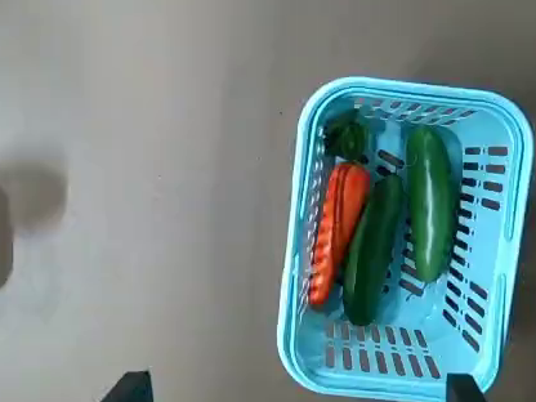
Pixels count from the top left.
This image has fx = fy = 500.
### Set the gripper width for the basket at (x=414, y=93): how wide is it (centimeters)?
19.9 centimeters

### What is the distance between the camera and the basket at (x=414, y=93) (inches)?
16.5 inches

